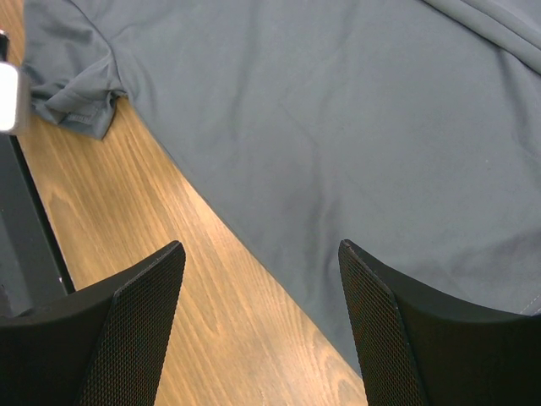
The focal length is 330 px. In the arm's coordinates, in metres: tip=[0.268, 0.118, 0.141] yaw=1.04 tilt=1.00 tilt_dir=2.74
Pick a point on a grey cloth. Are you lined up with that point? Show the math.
Grey cloth: pixel (376, 123)
Where the gripper would land if it went straight down: (295, 246)
Offset right in the picture ≈ 0.069 m
Offset up in the picture ≈ 0.098 m
Picture right, in the arm's axes = (cos(yaw), sin(yaw)) = (cos(1.04), sin(1.04)) = (0.506, 0.862)
Picture up, in the arm's axes = (-sin(yaw), cos(yaw)) = (-0.862, 0.506)
Move = offset right × picture right + offset up × picture up = 0.069 × (0.506, 0.862) + 0.098 × (-0.862, 0.506) = (-0.050, 0.109) m
Goal = tip + move = (0.268, 0.118) + (-0.050, 0.109) = (0.218, 0.227) m
Distance to move = √((-0.050)² + 0.109²) = 0.120 m
Lined up (within 0.02 m)? 0.120 ≥ 0.02, so no
